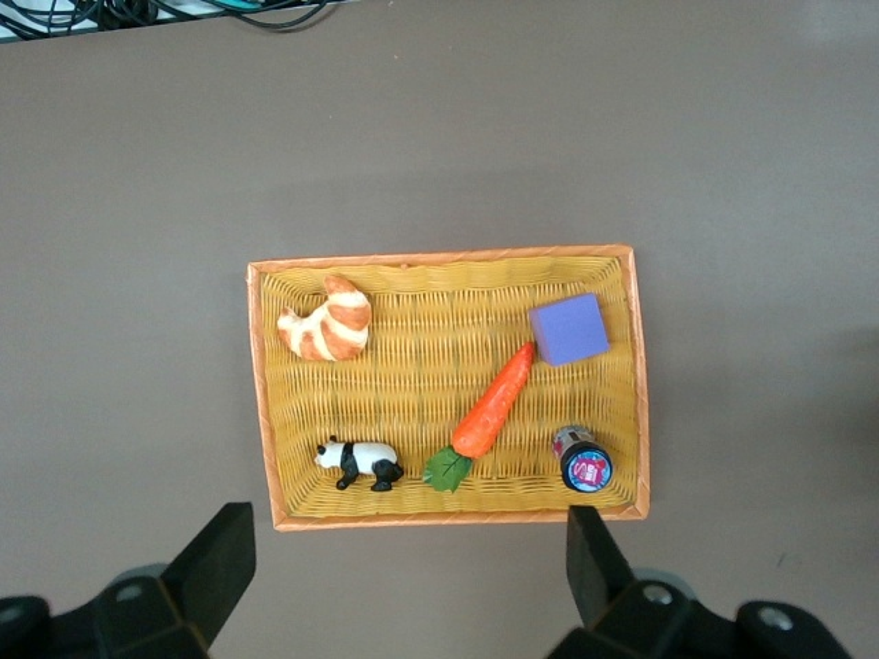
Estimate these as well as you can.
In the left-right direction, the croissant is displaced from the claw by 0.108 m to the left.
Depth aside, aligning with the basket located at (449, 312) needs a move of 0.016 m to the right and 0.049 m up.
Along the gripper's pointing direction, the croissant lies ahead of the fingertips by 0.400 m.
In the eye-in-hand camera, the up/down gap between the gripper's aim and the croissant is 0.027 m up.
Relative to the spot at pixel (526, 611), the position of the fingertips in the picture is higher.
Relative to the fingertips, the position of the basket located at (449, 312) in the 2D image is higher.
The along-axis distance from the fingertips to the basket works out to 0.445 m.
